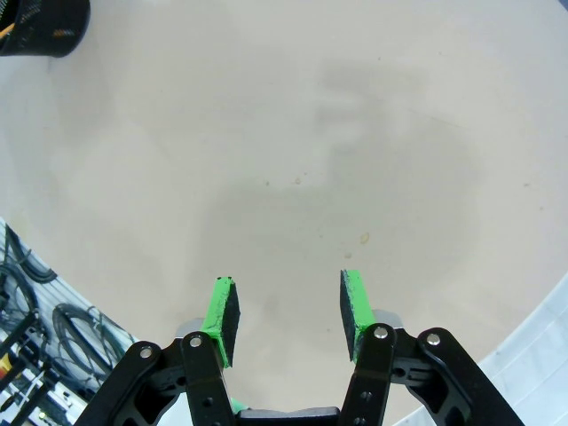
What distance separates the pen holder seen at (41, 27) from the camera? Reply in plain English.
Relative to the camera, the pen holder seen at (41, 27) sits at a depth of 19.0 centimetres.
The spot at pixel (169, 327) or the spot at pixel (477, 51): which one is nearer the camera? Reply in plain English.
Checking the spot at pixel (169, 327) against the spot at pixel (477, 51), the one with less depth is the spot at pixel (477, 51).
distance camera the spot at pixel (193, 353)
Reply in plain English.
The spot at pixel (193, 353) sits 10.6 centimetres from the camera.
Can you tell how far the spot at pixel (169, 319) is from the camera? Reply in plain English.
Relative to the camera, the spot at pixel (169, 319) sits at a depth of 35.7 centimetres.
